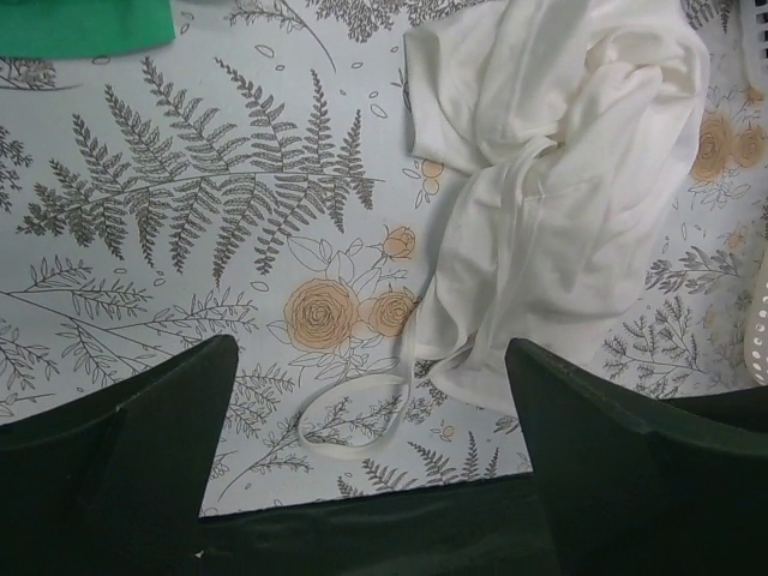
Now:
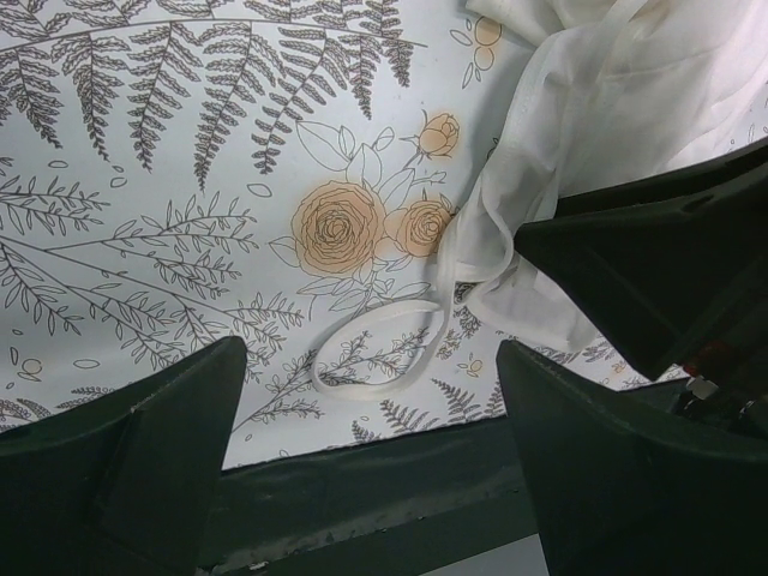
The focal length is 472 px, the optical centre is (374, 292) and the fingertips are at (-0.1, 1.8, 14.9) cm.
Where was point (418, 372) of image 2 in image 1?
[393, 434]
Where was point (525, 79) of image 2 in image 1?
[458, 203]
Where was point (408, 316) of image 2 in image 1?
[379, 387]
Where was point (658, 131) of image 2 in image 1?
[576, 235]
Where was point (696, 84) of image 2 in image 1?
[596, 200]
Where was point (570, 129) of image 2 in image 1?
[504, 236]
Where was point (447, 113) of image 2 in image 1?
[404, 226]
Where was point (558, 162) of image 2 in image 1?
[496, 262]
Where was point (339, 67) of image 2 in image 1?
[318, 199]
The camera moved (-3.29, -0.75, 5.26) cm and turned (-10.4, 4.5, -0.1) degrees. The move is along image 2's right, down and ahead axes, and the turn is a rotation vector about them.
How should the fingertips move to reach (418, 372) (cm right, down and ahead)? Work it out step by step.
Match in image 1: (393, 434)
Lens distortion: small
Without the rotation = (393, 434) rotated by (10.4, -4.5, 0.1) degrees = (356, 344)
Shift in x = 356 - 418 = -62 px
Pixels from centre = 356 - 374 = -18 px
Depth = (focal length * move right - pixels from centre * move ahead) / shift = (472 * (-3.29) - (-18) * 5.26) / (-62) = (-1552.88 - (-94.68)) / (-62) = -1458.2 / (-62) = 23.5 cm
Right of the camera = (x - centre x) * depth / focal length = (418 - 374) * 23.5 / 472 = 2.2 cm
Down from the camera = (y - centre y) * depth / focal length = (372 - 292) * 23.5 / 472 = 4.0 cm
Offset = (right, down, depth) - fingertips = (2.2, 4.0, 23.5) - (-0.1, 1.8, 14.9) = (2.3, 2.2, 8.6) cm
Between the fingers? no
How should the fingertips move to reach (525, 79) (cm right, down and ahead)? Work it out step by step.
Match in image 1: (458, 203)
Lens distortion: small
Without the rotation = (458, 203) rotated by (10.4, -4.5, 0.1) degrees = (424, 112)
Shift in x = 424 - 525 = -101 px
Pixels from centre = 424 - 374 = 50 px
Depth = (focal length * move right - pixels from centre * move ahead) / shift = (472 * (-3.29) - 50 * 5.26) / (-101) = (-1552.88 - 263) / (-101) = -1815.88 / (-101) = 18.0 cm
Right of the camera = (x - centre x) * depth / focal length = (525 - 374) * 18.0 / 472 = 5.8 cm
Down from the camera = (y - centre y) * depth / focal length = (79 - 292) * 18.0 / 472 = -8.1 cm
Offset = (right, down, depth) - fingertips = (5.8, -8.1, 18.0) - (-0.1, 1.8, 14.9) = (5.9, -9.9, 3.1) cm
Between the fingers? no
